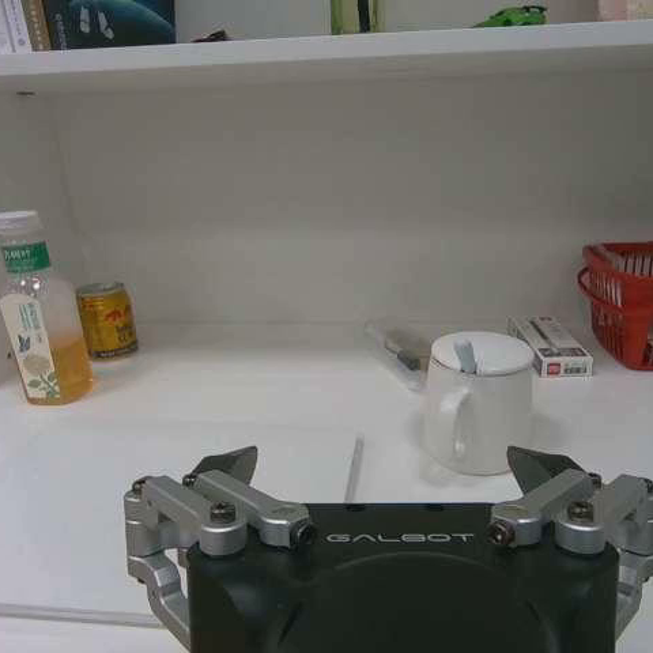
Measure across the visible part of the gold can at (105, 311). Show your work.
Actual size ≈ 9.5 cm
Endpoints: (100, 283), (114, 357)
Apparent size = sqrt((114 - 100)^2 + (357 - 283)^2) = 75 px
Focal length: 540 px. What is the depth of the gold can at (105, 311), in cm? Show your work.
Distance = focal length * actual size / apparent size = 540 * 9.5 / 75 = 68.4 cm
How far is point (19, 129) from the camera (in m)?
0.66
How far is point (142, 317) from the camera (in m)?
0.82
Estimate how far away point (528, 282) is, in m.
0.75
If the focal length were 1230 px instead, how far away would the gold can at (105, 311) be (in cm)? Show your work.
Distance = focal length * actual size / apparent size = 1230 * 9.5 / 75 = 155.8 cm
